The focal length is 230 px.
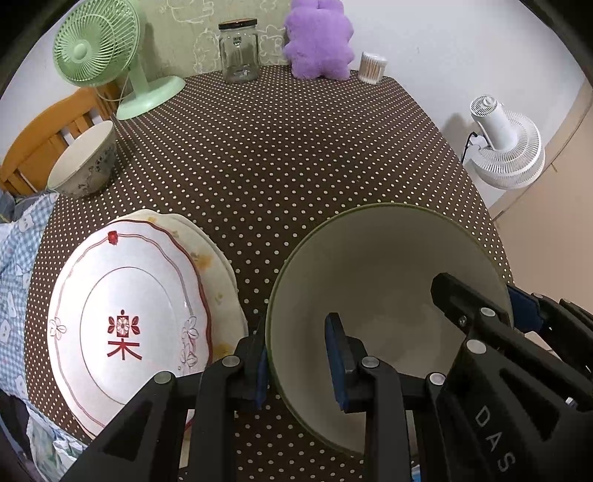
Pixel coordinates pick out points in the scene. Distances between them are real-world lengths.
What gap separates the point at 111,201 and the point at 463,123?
0.958 m

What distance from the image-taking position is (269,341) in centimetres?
9.0

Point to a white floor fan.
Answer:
(508,148)

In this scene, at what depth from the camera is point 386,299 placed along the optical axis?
0.448 feet

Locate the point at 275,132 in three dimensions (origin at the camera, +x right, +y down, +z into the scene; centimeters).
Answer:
(-3.1, -16.5, 26.7)

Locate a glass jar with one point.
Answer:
(239, 51)

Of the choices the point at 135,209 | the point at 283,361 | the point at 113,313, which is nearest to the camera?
the point at 283,361

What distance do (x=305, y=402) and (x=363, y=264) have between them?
81mm

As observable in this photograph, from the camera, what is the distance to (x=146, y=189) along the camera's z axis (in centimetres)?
22.1

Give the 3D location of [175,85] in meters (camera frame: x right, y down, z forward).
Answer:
(-0.264, -0.368, 0.326)

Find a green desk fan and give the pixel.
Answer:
(96, 40)

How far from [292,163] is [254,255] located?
120 millimetres

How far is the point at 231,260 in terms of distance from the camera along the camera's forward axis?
0.625ft

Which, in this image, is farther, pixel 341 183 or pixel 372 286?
pixel 341 183

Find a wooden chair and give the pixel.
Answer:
[40,136]

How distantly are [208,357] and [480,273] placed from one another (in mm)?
162

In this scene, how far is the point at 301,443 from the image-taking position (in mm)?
132

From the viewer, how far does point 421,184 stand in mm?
245

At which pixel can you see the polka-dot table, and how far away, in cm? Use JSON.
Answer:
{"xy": [289, 156], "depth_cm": 24.7}

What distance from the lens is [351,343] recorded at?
0.301 ft

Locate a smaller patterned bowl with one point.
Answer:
[83, 163]

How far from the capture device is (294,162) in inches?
9.59

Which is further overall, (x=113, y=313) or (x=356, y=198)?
(x=356, y=198)
